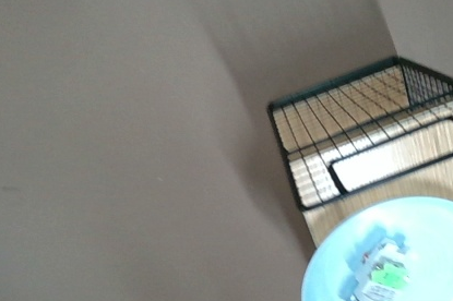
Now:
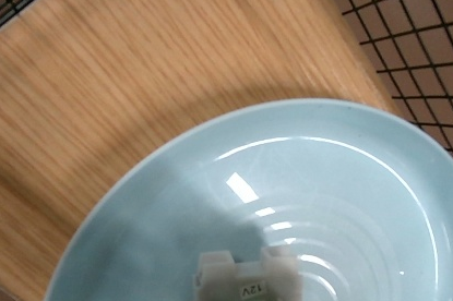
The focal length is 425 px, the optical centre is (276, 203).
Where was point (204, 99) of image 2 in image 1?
[408, 182]
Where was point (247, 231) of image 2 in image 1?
[399, 235]
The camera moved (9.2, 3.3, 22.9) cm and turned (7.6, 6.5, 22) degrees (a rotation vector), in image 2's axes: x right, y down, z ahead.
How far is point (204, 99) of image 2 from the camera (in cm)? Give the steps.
Same point in image 1: (408, 182)
Lens distortion: small
With the camera's turn undone = (408, 182) rotated by (-7.6, -6.5, -22) degrees = (351, 199)
Shift in x = 351 - 204 = 147 px
Pixels from centre = 351 - 276 = 75 px
Depth = (focal length · move right - pixels from centre · move ahead) / shift = (425 · 9.2 - 75 · 22.9) / 147 = (3910 - 1717.5) / 147 = 2192.5 / 147 = 14.9 cm
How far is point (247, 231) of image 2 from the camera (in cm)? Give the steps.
Same point in image 1: (399, 235)
Lens distortion: small
With the camera's turn undone = (399, 235) rotated by (-7.6, -6.5, -22) degrees = (364, 251)
Shift in x = 364 - 247 = 117 px
Pixels from centre = 364 - 276 = 88 px
Depth = (focal length · move right - pixels from centre · move ahead) / shift = (425 · 9.2 - 88 · 22.9) / 117 = (3910 - 2015.2) / 117 = 1894.8 / 117 = 16.2 cm
